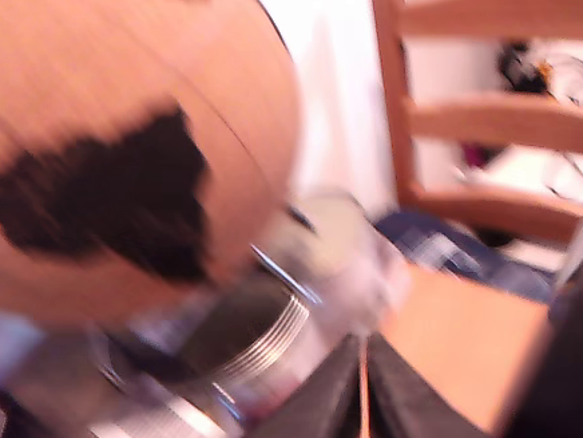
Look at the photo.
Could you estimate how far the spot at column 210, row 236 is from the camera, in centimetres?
About 31.4 cm.
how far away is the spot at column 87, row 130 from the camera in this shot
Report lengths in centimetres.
About 26.8 cm.
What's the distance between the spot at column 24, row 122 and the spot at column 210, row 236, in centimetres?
About 9.9 cm.
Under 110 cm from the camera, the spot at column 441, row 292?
Yep.
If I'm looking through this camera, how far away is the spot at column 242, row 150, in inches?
About 11.9 in.
